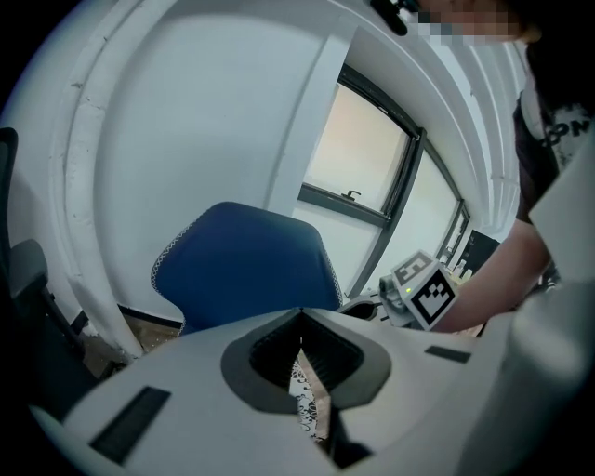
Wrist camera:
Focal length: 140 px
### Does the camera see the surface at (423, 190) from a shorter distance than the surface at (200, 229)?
No.

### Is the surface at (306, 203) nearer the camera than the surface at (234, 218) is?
No.

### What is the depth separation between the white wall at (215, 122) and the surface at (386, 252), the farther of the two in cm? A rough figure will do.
74cm.

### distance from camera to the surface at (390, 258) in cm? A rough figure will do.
111cm.

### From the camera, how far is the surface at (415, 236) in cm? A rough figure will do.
111cm.

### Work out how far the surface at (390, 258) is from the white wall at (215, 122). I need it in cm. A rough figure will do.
145cm.

